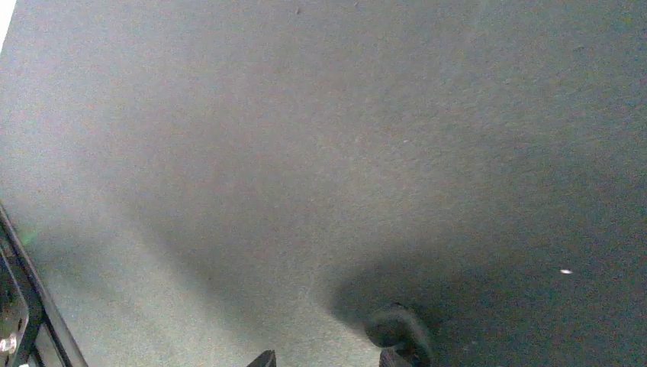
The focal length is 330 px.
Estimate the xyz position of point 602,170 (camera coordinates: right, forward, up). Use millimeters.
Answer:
(81, 94, 4)

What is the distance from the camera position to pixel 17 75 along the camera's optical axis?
36.9 centimetres

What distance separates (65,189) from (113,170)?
7.6cm

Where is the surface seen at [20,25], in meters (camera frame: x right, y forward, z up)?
(-0.347, 0.380, 0.184)

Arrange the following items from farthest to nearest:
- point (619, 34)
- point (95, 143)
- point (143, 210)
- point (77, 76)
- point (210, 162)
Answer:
point (77, 76) > point (95, 143) > point (143, 210) > point (210, 162) > point (619, 34)

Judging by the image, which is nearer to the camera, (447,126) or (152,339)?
(447,126)

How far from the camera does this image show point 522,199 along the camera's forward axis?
10.4cm

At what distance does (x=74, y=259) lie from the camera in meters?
0.250

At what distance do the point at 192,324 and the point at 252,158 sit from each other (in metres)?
0.094

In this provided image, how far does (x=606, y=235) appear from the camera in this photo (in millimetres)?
92

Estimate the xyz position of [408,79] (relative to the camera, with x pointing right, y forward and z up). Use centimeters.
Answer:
(3.4, 12.8, 4.1)

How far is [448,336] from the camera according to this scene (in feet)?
0.360

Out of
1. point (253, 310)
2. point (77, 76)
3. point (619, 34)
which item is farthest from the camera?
point (77, 76)

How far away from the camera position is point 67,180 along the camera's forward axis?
0.272 meters

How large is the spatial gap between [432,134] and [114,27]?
269 millimetres

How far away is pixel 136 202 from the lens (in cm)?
21.5

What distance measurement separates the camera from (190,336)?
0.174 metres

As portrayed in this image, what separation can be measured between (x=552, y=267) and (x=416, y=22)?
0.324 feet

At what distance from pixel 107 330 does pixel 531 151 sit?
259mm

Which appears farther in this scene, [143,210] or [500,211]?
[143,210]

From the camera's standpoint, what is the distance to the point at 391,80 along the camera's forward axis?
0.131 metres

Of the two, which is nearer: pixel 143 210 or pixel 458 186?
pixel 458 186

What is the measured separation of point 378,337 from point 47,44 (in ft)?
1.359
